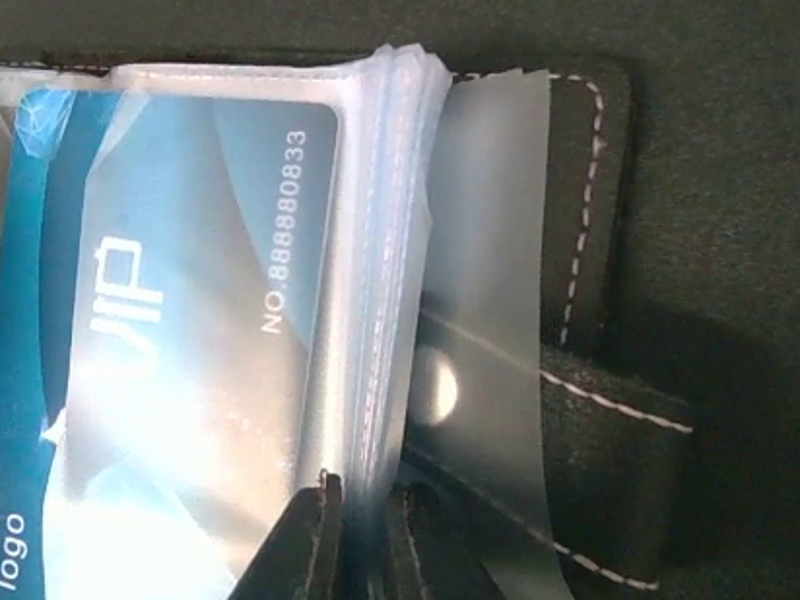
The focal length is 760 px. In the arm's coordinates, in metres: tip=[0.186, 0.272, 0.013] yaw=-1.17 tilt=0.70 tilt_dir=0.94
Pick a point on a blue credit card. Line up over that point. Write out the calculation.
Blue credit card: at (164, 255)
Going straight down, the gripper lands at: (365, 527)
Gap right in the picture ≈ -0.026 m
Gap up in the picture ≈ 0.036 m
Picture right, in the arm's axes = (cos(yaw), sin(yaw)) = (cos(-1.17), sin(-1.17)) = (0.390, -0.921)
Picture up, in the arm's axes = (-sin(yaw), cos(yaw)) = (0.921, 0.390)
Move = gap right · picture right + gap up · picture up = -0.026 · (0.390, -0.921) + 0.036 · (0.921, 0.390) = (0.023, 0.038) m
New position = tip + move = (0.186, 0.272) + (0.023, 0.038) = (0.209, 0.310) m
Distance to move = √(0.023² + 0.038²) = 0.044 m
Lined up already (within 0.02 m)? 0.044 ≥ 0.02, so no
